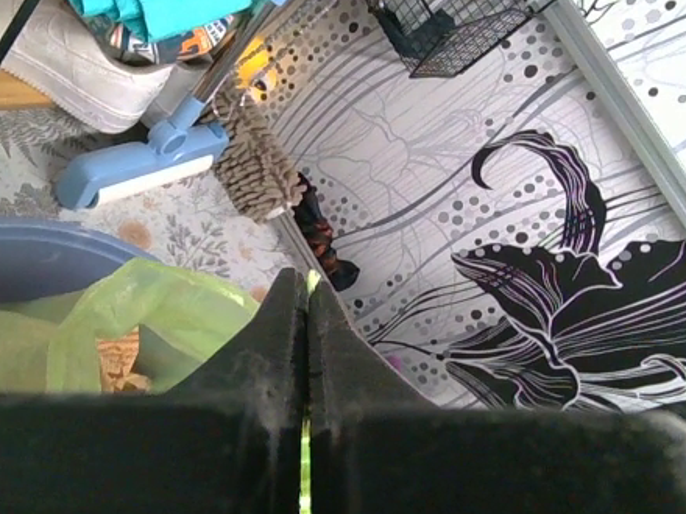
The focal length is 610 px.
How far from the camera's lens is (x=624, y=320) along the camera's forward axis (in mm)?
753

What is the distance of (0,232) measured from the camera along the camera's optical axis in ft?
0.923

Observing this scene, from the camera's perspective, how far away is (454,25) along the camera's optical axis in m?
0.736

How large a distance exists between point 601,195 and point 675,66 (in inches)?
6.36

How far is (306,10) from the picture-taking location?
2.936 feet

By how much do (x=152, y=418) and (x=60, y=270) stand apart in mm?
316

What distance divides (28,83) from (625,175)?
0.673 meters

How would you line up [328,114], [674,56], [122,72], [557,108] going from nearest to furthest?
[122,72] < [674,56] < [557,108] < [328,114]

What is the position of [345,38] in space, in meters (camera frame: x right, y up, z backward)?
(0.003, 0.321, -0.872)

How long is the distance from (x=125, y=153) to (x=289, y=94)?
379 mm

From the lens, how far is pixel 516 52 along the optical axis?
2.449 ft

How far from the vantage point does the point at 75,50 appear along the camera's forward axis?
1.922 ft

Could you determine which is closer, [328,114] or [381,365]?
[381,365]

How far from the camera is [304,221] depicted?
915 millimetres

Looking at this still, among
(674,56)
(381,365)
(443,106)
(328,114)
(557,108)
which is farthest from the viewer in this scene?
(328,114)

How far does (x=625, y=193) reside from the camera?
2.357ft

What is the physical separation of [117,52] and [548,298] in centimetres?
59.8

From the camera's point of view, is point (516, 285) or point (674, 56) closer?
point (674, 56)

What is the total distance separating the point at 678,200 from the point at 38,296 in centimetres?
65.3

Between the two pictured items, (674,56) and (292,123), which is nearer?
(674,56)

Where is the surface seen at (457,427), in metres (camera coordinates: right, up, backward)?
(0.006, -0.009, -0.035)

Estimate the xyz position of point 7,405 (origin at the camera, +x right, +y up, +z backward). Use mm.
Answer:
(-19, -8, -34)

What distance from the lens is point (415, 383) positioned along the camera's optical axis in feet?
3.085
